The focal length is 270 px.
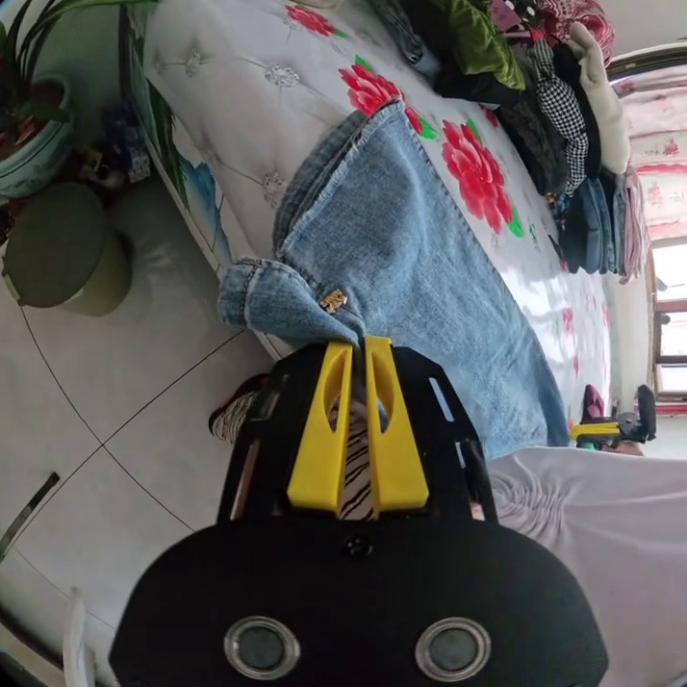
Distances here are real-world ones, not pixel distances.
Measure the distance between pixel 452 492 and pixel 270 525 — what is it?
0.149ft

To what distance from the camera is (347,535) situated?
4.9 cm

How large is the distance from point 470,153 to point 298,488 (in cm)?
49.9

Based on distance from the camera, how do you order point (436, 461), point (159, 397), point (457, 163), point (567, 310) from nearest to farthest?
1. point (436, 461)
2. point (457, 163)
3. point (567, 310)
4. point (159, 397)

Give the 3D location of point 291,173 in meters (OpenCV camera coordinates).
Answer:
(-0.047, -0.144, 0.203)

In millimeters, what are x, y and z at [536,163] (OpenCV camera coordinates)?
(489, -465, 490)

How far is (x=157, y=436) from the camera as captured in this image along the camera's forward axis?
2.596 feet

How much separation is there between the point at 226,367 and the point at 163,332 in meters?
0.256

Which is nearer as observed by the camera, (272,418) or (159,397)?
(272,418)

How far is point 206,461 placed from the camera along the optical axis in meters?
0.876

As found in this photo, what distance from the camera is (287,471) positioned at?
0.068 m

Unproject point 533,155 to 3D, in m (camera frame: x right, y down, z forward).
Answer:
(0.473, -0.476, 0.476)

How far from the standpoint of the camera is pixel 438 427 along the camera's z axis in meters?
0.079

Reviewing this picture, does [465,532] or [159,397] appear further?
[159,397]

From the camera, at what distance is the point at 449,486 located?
0.204 ft

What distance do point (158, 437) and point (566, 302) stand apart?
1.380m

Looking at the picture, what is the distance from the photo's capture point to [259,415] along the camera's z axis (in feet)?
0.275

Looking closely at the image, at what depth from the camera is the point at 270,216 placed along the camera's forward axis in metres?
0.236

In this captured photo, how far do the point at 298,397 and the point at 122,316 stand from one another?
97.2cm

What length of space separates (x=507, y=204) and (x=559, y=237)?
44.2 cm

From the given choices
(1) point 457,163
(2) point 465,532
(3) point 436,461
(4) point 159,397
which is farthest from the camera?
(4) point 159,397

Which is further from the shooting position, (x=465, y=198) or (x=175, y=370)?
(x=175, y=370)

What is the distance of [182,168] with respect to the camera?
391mm
